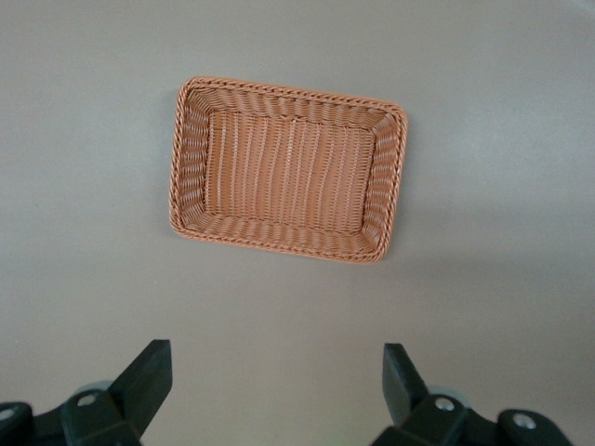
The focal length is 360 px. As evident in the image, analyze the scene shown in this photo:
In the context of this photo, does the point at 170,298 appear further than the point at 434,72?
Yes

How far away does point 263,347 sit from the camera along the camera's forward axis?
2.143 feet

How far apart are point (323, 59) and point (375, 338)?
19.09 inches

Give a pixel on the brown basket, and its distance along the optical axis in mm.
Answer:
(191, 158), 572 mm

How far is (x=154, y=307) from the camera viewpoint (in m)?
0.650

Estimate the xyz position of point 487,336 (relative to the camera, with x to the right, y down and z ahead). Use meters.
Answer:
(0.332, 0.195, 0.635)

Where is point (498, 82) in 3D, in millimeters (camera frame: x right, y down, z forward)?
(319, -233, 574)

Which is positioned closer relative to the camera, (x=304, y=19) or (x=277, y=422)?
(x=304, y=19)

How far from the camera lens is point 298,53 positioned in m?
0.580

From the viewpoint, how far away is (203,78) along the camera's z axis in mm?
530

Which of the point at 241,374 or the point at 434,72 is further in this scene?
the point at 241,374

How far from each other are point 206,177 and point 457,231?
17.12 inches

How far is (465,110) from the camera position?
0.582m

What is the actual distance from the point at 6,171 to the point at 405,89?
0.696 metres

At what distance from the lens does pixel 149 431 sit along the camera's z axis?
68.6cm

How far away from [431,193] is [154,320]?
538 millimetres

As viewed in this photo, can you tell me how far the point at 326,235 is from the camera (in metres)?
0.606

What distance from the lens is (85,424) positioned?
9.3 cm
